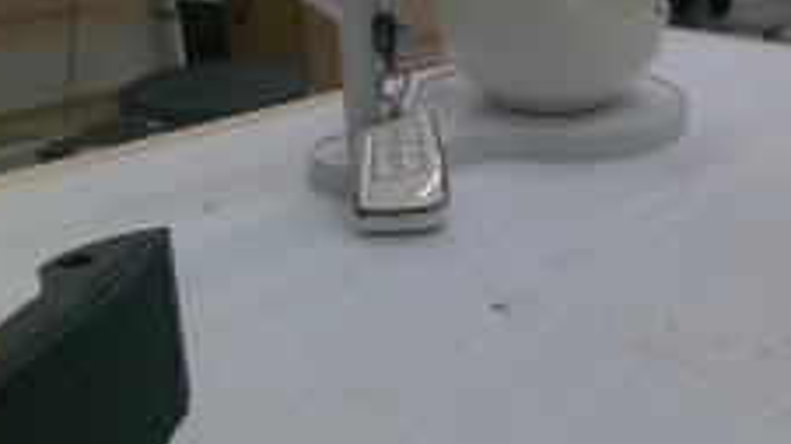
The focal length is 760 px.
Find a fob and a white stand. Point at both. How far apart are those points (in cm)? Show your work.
Fob: at (400, 159), depth ≈ 35.0 cm
White stand: at (491, 134), depth ≈ 40.4 cm
Gap across the image ≈ 4.7 cm
Depth gap = 40.4 - 35.0 = 5.4 cm
Total distance = sqrt(gap across the image^2 + depth gap^2) = sqrt(4.7^2 + 5.4^2) = 7.2 cm
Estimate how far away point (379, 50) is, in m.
0.35
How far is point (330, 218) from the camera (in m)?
0.34
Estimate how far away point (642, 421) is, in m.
0.22
